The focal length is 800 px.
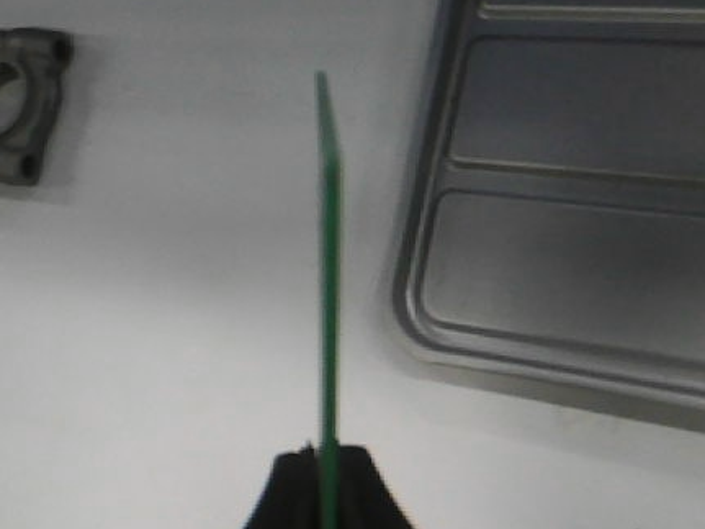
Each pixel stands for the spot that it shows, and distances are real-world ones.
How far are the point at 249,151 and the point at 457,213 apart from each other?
0.071m

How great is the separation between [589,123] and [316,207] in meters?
0.080

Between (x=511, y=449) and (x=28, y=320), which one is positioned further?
(x=28, y=320)

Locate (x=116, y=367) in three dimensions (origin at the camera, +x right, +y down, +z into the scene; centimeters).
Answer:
(-7.5, 3.3, 25.2)

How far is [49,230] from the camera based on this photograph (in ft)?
0.888

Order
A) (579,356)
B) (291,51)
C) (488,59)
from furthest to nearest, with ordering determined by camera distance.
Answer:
(291,51) → (488,59) → (579,356)

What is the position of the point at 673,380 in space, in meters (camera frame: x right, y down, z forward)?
(0.078, 0.029, 0.203)

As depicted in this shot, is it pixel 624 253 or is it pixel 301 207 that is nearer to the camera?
pixel 624 253

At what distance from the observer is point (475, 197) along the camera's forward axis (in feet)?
0.746

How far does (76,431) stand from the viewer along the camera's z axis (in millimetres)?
252

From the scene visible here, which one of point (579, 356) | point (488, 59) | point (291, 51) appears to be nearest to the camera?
point (579, 356)

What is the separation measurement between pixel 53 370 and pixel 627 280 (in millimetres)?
177

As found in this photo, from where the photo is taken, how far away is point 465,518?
0.212 meters

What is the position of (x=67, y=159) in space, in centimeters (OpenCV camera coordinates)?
(-9.8, -3.6, 27.4)

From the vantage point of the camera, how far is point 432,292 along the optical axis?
0.738 feet

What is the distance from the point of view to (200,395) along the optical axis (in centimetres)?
24.2

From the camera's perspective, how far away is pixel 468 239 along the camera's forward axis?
225 mm

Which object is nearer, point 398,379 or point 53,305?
point 398,379

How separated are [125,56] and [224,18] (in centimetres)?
3.8

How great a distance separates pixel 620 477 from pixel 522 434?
0.083 feet

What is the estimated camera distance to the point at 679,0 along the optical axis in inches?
8.79

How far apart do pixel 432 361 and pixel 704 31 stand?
0.111m

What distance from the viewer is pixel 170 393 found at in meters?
0.245
